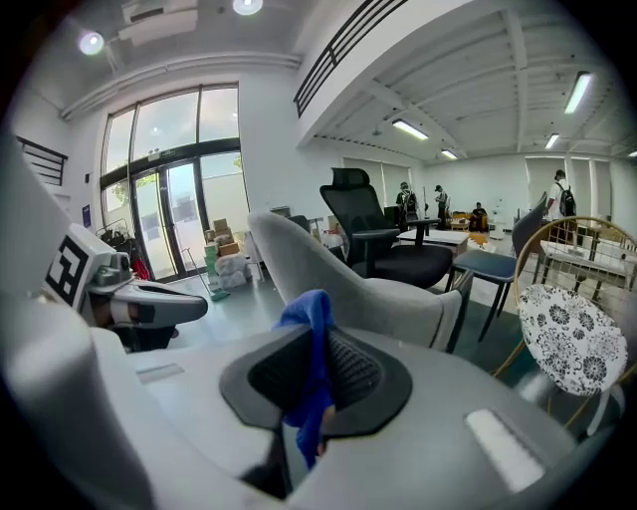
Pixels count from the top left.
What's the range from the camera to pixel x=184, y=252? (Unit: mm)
About 2493 mm.

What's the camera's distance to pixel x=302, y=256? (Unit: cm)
About 17.5 cm.

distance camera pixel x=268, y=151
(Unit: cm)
About 261.3 cm.

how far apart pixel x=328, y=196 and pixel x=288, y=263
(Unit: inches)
About 34.4 in.

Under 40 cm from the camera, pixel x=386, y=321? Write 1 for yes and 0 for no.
1

